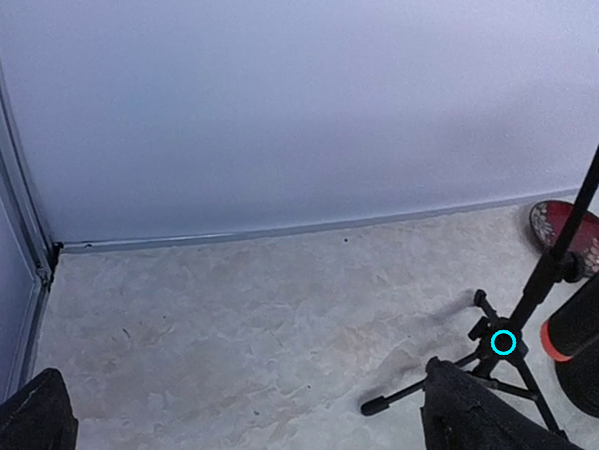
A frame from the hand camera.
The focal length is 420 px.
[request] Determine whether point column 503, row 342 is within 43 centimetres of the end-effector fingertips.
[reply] yes
